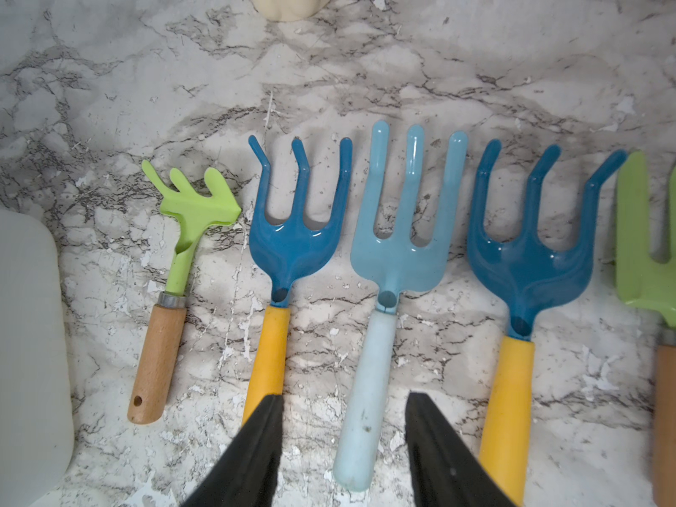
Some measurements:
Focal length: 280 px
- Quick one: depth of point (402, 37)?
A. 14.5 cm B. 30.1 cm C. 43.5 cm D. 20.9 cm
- D.
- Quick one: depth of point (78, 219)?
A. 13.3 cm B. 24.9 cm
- B.
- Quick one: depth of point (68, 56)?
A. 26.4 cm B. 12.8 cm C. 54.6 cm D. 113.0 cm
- A.
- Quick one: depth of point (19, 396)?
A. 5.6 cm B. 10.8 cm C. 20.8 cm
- C.
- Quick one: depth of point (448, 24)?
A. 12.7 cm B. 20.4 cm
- B.
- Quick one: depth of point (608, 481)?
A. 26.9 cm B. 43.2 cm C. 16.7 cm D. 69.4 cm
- C.
